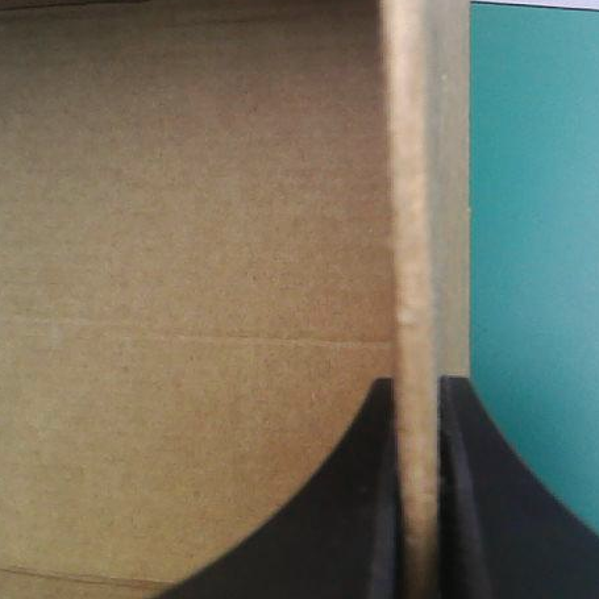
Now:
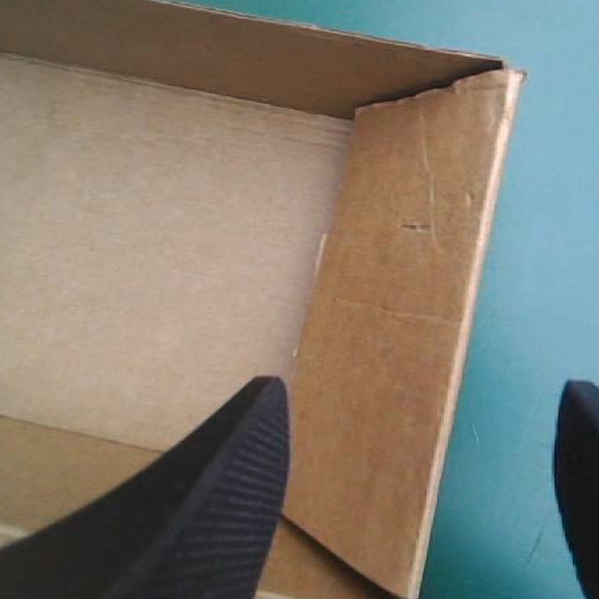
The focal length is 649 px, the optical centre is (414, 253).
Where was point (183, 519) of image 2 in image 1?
on the gripper
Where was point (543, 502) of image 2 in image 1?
out of view
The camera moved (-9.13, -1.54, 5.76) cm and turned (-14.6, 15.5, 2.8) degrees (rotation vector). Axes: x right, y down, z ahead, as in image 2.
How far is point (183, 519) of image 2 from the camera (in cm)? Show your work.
In image 1: it moves with the camera, so can't triangulate
Estimated depth: about 7.4 cm
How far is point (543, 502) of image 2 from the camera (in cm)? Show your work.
In image 1: out of view, so can't triangulate
Estimated depth: about 29.7 cm
